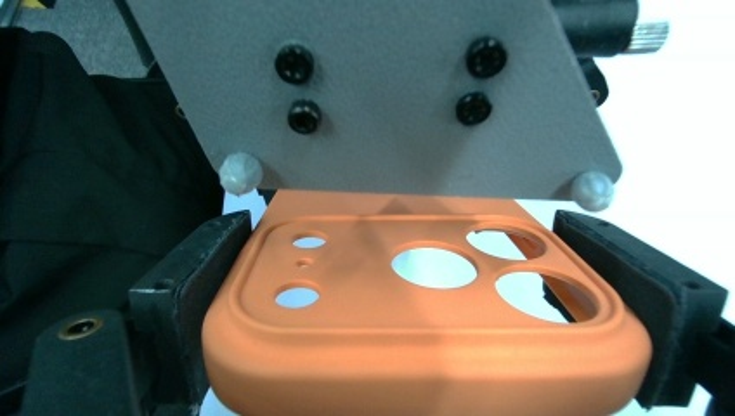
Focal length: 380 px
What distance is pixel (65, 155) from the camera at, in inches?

9.1 inches.

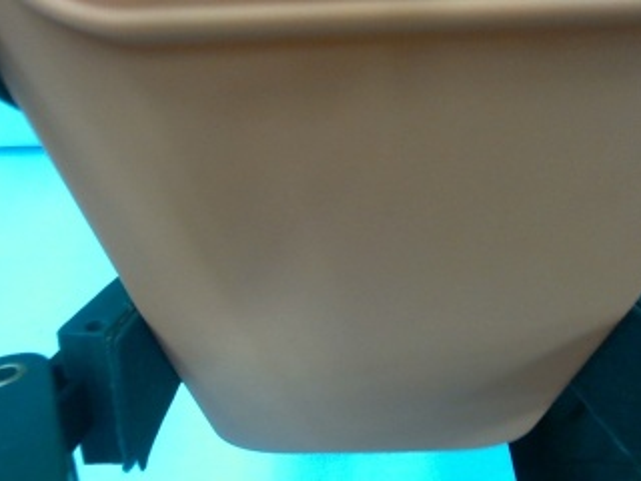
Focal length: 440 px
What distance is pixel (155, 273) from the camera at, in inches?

2.5 inches.

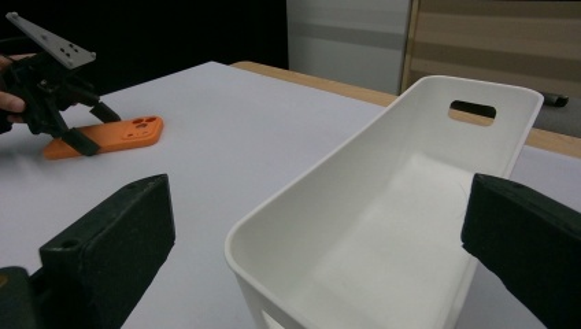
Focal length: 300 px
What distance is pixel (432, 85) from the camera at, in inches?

11.5 inches.

